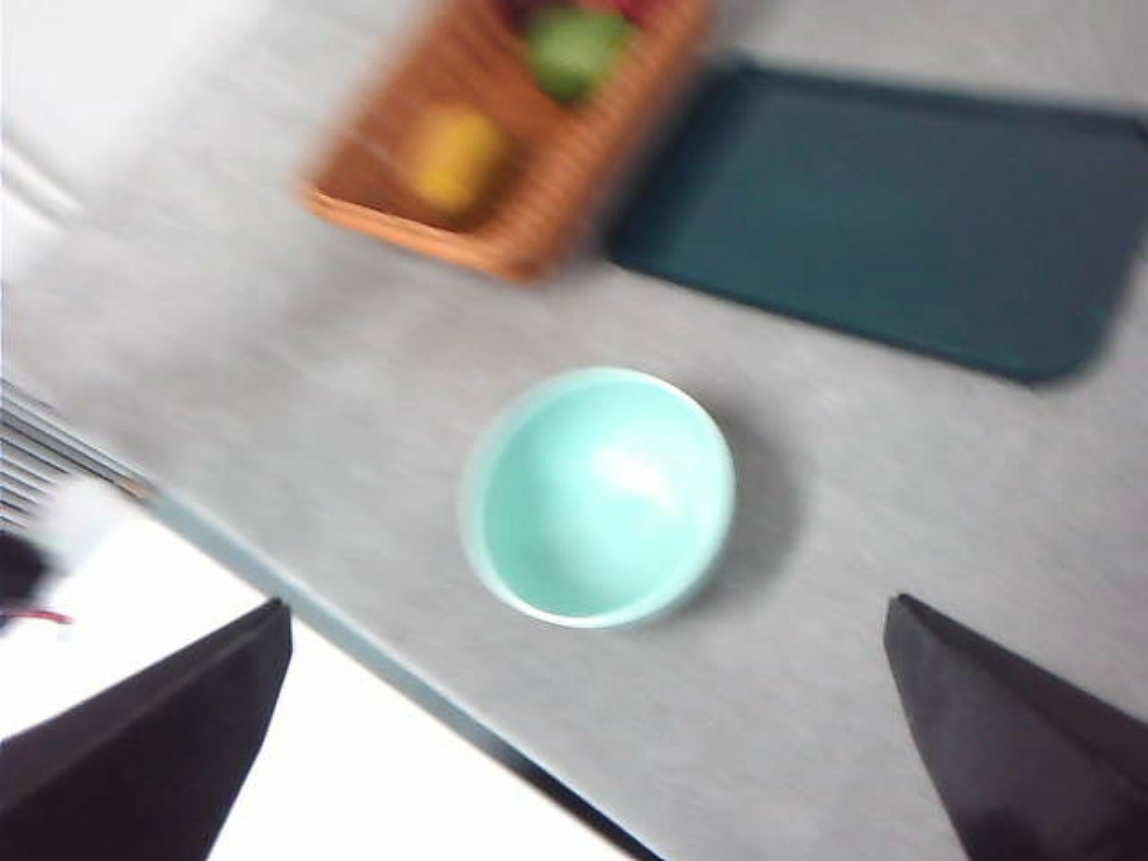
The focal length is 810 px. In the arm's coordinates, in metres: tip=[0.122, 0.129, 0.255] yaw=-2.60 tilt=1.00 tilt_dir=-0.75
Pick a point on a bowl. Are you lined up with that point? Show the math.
Bowl: pixel (603, 503)
Spot straight below the gripper: (825, 821)
Error right in the image: about -0.084 m
Error up in the image: about 0.142 m
Image right, in the arm's axes = (cos(yaw), sin(yaw)) = (cos(-2.60), sin(-2.60)) = (-0.857, -0.516)
Image up, in the arm's axes = (-sin(yaw), cos(yaw)) = (0.516, -0.857)
Move = error right * image right + error up * image up = -0.084 * (-0.857, -0.516) + 0.142 * (0.516, -0.857) = (0.145, -0.078) m
Goal = tip + move = (0.122, 0.129) + (0.145, -0.078) = (0.267, 0.051) m
Distance to move = sqrt(0.145^2 + (-0.078)^2) = 0.165 m
Lined up (within 0.02 m)? 0.165 >= 0.02, so no
